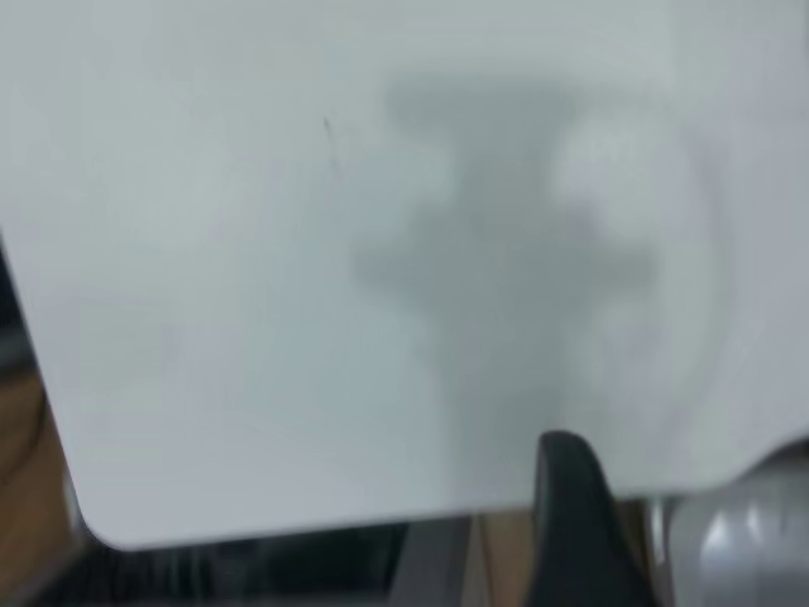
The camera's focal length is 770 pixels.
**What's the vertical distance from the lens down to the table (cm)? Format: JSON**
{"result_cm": 43.5}

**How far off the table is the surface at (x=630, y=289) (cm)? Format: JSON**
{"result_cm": 0.0}

